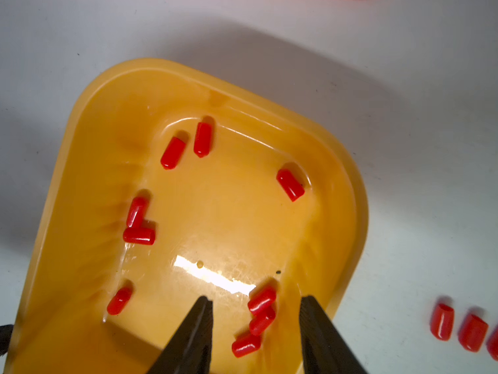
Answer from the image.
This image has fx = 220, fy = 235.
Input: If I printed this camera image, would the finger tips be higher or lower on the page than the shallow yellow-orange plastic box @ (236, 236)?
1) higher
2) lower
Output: 2
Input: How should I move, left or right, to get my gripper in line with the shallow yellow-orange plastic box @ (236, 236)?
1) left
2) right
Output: 1
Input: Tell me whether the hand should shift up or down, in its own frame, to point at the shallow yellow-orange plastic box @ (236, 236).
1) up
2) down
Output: 2
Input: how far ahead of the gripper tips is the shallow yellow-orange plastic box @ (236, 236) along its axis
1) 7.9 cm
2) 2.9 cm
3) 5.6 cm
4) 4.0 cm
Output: 1
